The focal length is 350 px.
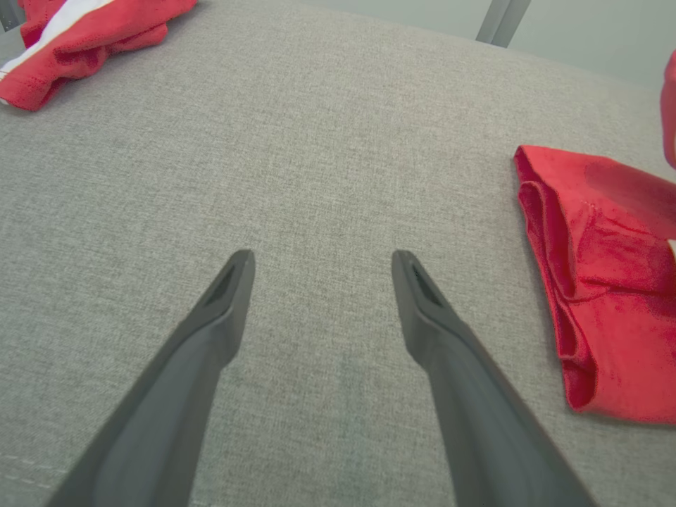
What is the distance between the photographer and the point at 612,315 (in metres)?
0.158

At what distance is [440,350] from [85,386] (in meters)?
0.124

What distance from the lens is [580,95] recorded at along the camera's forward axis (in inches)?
12.25

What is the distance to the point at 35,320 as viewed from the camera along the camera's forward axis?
12.5cm

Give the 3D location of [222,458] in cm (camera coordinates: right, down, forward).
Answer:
(-3.9, 6.9, 11.4)

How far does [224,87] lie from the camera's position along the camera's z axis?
0.220m

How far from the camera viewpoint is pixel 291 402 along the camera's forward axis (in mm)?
129

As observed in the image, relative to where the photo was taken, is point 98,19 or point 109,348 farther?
point 98,19

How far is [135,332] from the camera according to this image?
130mm

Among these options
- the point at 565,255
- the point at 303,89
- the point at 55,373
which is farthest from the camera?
the point at 303,89

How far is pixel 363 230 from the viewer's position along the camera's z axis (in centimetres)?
17.3

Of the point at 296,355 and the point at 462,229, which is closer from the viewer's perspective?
the point at 296,355

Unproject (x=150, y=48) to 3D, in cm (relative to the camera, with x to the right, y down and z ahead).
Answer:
(-13.9, -15.3, 23.8)

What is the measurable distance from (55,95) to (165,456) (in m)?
0.236

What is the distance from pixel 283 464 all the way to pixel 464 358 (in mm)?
79

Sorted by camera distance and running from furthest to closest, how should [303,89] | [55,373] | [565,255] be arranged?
[303,89], [565,255], [55,373]

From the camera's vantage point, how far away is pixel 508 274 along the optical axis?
0.174m

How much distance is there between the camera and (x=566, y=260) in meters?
0.168

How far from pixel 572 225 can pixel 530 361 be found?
6.9cm

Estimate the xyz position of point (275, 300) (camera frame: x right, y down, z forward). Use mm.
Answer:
(-27, 20, 146)

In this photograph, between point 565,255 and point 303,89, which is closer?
point 565,255

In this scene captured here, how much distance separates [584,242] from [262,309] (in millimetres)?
154

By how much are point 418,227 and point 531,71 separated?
261 mm
